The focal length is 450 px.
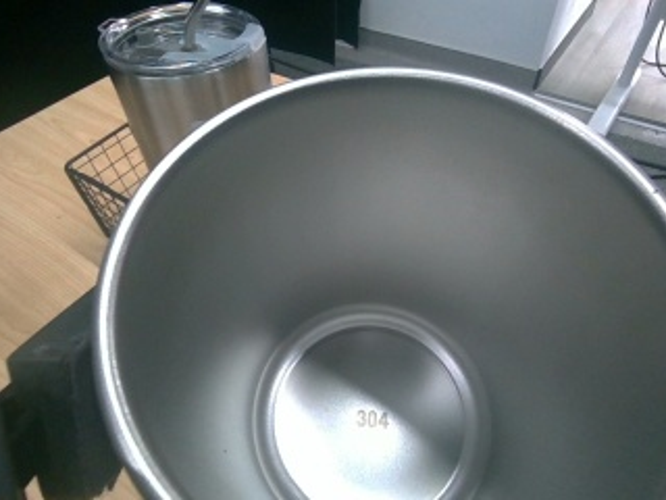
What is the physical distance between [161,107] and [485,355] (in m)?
0.204

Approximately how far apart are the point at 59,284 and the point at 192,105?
20.5 centimetres

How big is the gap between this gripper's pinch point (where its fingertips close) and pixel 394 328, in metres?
0.018

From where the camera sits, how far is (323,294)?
117 millimetres

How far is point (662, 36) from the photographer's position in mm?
1878

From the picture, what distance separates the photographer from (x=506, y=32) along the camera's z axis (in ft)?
5.241

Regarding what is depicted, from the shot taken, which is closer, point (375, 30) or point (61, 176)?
point (61, 176)

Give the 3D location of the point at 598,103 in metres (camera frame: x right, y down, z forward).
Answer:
(0.927, -0.513, 1.554)

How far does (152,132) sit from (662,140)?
1687 millimetres

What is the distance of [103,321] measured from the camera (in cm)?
6.3

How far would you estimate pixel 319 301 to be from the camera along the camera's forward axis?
11.7 cm

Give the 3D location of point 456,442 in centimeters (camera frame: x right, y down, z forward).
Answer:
(2.9, 4.5, 10.5)

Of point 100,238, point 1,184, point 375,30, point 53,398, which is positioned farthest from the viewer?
point 375,30

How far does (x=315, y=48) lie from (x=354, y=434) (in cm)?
153.7

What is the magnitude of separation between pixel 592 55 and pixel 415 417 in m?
2.119

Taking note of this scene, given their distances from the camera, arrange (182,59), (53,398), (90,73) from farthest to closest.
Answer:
(90,73), (182,59), (53,398)

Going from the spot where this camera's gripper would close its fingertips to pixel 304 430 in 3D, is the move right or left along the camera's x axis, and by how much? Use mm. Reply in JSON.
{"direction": "left", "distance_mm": 17}

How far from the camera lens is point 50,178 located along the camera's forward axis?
0.437 m

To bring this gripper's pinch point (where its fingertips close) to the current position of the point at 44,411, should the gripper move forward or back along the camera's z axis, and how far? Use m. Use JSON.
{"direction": "back", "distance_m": 0.048}

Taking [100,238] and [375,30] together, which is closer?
[100,238]

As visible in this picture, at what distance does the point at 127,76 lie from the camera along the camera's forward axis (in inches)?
8.97

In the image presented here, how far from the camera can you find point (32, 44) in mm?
838

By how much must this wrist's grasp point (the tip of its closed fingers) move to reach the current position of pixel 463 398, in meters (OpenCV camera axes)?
(0.021, 0.030, -0.002)

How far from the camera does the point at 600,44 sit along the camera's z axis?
6.018 ft

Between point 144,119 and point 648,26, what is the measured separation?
1.710 m

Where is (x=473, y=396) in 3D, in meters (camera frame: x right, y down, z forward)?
(0.034, 0.035, 0.109)

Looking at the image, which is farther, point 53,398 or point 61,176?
point 61,176
